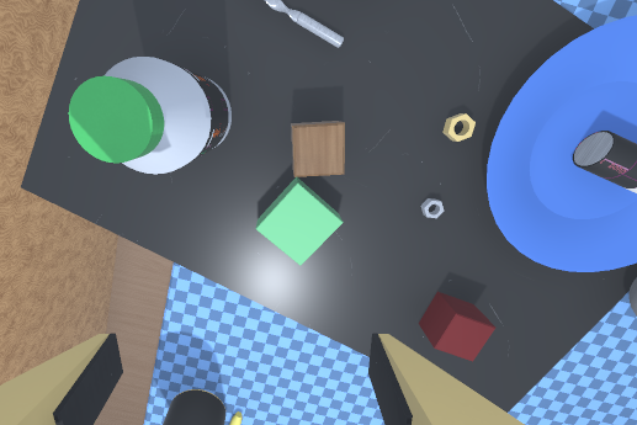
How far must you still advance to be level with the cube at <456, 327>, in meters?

Around 0.134 meters

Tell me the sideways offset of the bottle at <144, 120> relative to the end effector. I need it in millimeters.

38 millimeters left

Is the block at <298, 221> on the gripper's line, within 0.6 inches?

No

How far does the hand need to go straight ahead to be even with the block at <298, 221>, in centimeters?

Around 14.7 centimeters

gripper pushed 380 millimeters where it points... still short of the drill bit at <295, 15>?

No

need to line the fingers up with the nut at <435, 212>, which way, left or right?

Right

